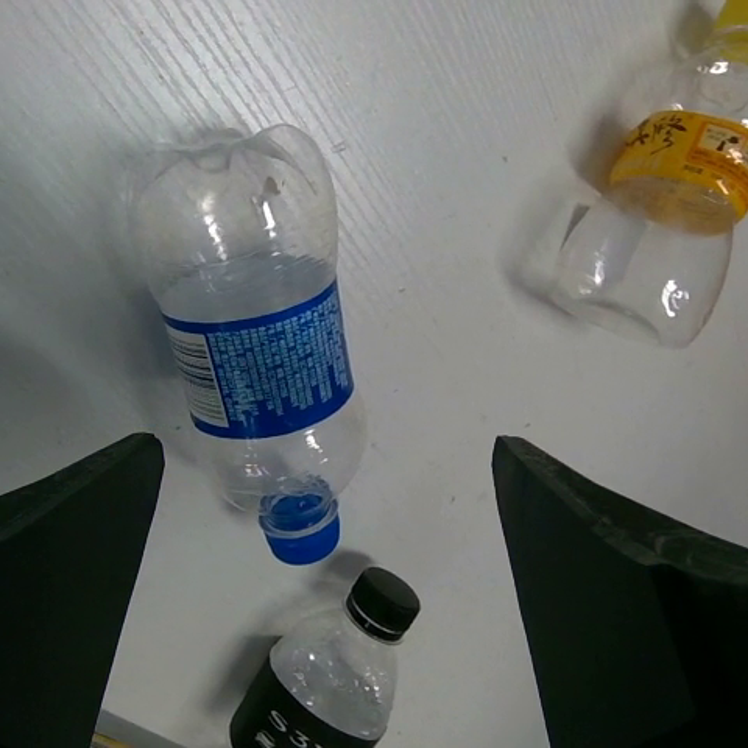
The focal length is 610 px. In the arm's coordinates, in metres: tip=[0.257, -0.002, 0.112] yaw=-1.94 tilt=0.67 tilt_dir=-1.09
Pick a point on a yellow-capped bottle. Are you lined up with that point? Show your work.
Yellow-capped bottle: at (644, 264)
Where the gripper would land if it went straight down: (265, 387)
Offset right in the picture ≈ 0.167 m
Offset up in the picture ≈ 0.021 m
Picture right, in the arm's axes = (cos(yaw), sin(yaw)) = (cos(-1.94), sin(-1.94)) = (-0.361, -0.933)
Picture up, in the arm's axes = (-sin(yaw), cos(yaw)) = (0.933, -0.361)
Move = offset right × picture right + offset up × picture up = 0.167 × (-0.361, -0.933) + 0.021 × (0.933, -0.361) = (-0.041, -0.163) m
Target = tip + move = (0.257, -0.002) + (-0.041, -0.163) = (0.216, -0.165) m
Distance to move = √((-0.041)² + (-0.163)²) = 0.168 m
Lined up (within 0.02 m)? 0.168 ≥ 0.02, so no
